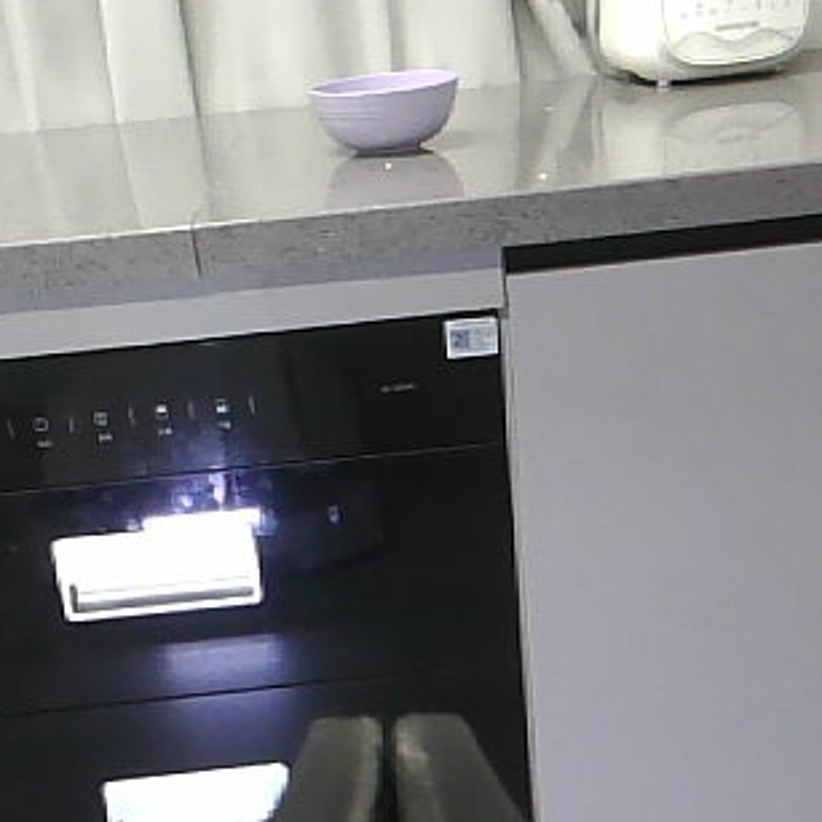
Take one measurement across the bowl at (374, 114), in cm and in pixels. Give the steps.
True size ≈ 11.0 cm
Opposite edges: (323, 121), (450, 105)
Size in the image = sqrt((450 - 323)^2 + (121 - 105)^2) = 128 px
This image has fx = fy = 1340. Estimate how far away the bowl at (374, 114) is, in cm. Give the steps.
Depth = focal length * true size / size in the image = 1340 * 11.0 / 128 = 115.2 cm
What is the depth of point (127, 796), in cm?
121.1
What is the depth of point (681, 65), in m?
1.360
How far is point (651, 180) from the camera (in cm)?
100.6
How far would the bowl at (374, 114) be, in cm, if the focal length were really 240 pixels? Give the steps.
Depth = focal length * true size / size in the image = 240 * 11.0 / 128 = 20.6 cm
